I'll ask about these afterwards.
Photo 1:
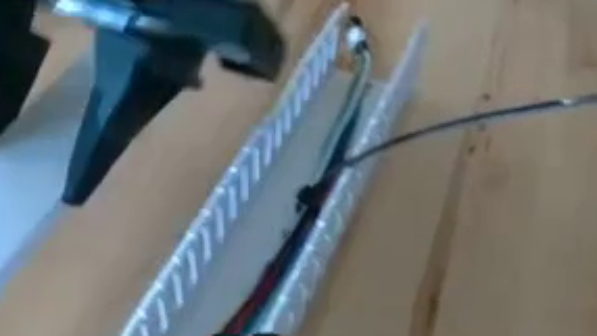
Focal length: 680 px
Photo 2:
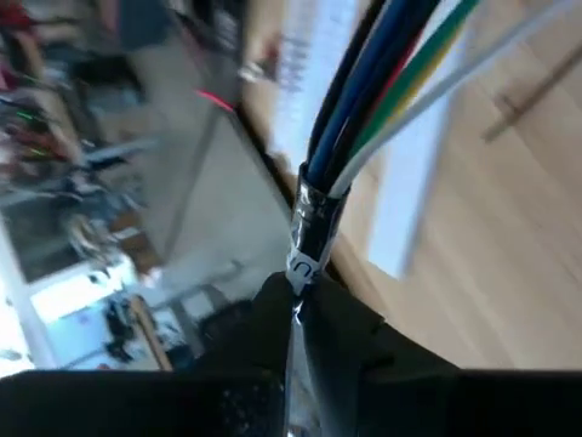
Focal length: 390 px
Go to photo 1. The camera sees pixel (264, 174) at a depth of 36 cm.
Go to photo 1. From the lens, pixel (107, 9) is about 26 cm away.
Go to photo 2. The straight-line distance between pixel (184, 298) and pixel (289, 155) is 350 cm.
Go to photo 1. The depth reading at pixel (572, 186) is 38 cm.
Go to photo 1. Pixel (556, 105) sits 43 cm from the camera.
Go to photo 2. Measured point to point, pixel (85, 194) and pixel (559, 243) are 418 cm apart.
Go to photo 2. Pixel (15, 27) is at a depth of 342 cm.
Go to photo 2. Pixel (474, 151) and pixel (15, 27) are 442 cm apart.
